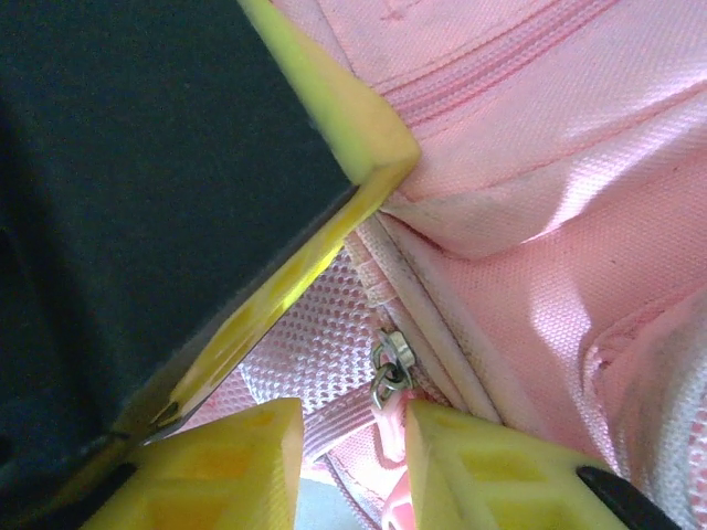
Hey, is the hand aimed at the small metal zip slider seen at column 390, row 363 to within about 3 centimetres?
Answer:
Yep
